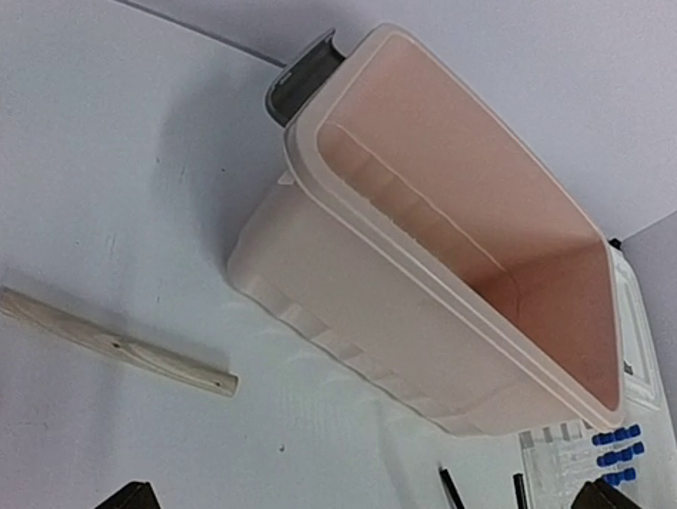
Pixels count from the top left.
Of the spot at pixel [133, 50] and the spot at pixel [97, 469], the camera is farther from the spot at pixel [133, 50].
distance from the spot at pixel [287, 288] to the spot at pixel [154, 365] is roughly 9.4 cm
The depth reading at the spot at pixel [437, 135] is 39.6 cm.
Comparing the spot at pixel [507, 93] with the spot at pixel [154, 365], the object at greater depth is the spot at pixel [507, 93].
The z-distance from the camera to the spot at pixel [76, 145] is 30.7 cm.
